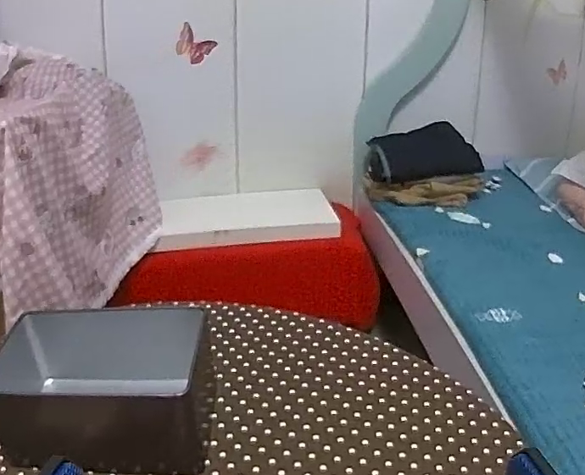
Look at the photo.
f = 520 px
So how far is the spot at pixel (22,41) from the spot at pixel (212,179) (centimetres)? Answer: 78.0
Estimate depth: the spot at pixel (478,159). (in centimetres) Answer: 147.0
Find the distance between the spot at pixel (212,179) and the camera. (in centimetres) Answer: 170.2
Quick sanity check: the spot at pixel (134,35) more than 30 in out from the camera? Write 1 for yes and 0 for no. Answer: 1
